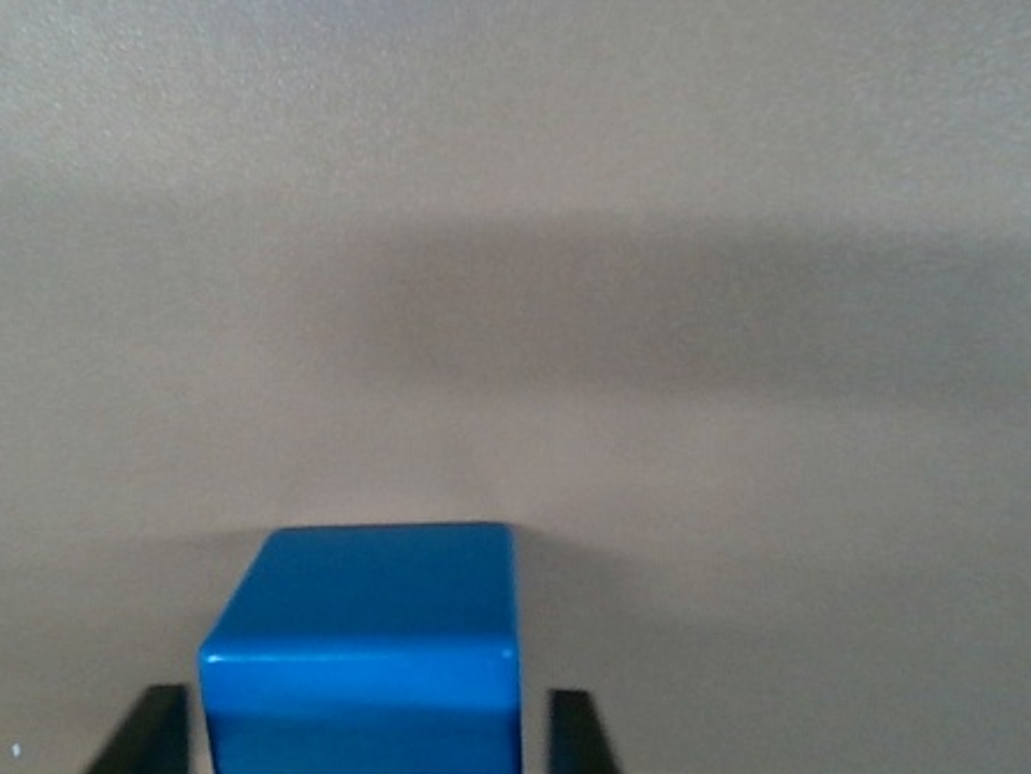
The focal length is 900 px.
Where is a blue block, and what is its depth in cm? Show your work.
Pixel: (364, 707)
Opposite edges: (206, 720), (519, 710)
Span in the image = √((519 - 206)² + (720 - 710)²) = 313 px
Real span ≈ 4.8 cm
Depth = focal length × real span / span in the image = 900 × 4.8 / 313 = 13.8 cm
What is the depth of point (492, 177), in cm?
16.2
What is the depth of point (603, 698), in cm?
18.9
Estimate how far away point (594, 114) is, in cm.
15.8
